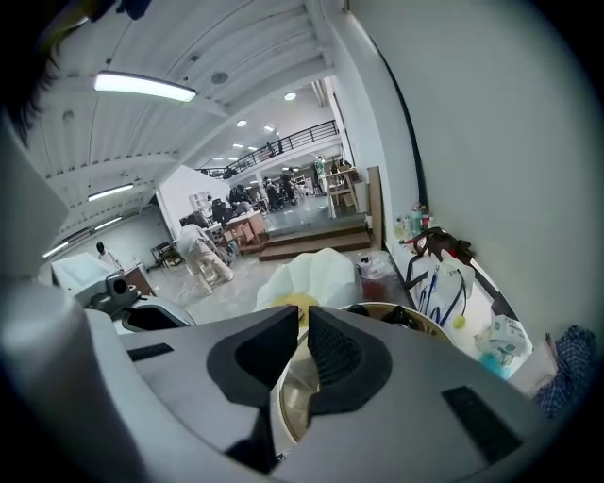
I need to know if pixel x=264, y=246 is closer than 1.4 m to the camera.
No

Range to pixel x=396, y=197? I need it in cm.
I'd say 101 cm.

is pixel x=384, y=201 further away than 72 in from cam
No

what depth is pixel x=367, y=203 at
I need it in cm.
About 213 cm.

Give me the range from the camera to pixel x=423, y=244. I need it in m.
0.81 m or so.

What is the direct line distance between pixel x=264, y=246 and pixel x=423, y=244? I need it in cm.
Estimated: 244 cm.

